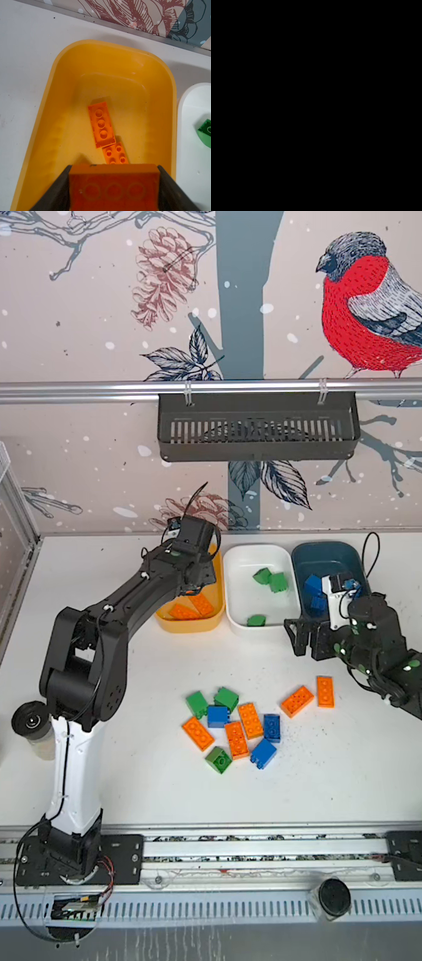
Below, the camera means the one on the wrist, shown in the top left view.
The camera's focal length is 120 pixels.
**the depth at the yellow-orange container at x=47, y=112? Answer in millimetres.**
147 millimetres.

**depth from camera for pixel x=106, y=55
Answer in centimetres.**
17.7 centimetres.

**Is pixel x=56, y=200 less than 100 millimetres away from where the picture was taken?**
Yep.

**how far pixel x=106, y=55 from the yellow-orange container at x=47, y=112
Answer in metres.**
0.110 metres.

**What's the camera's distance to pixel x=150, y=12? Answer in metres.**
0.234 metres.

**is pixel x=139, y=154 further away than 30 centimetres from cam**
Nope.

